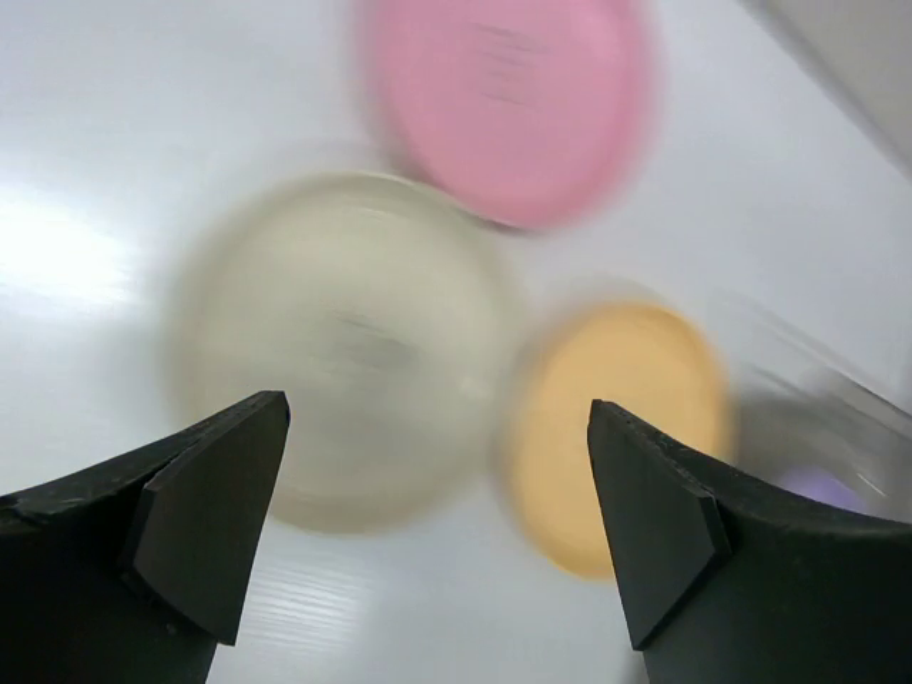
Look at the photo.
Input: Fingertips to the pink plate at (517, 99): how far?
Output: 28.9 cm
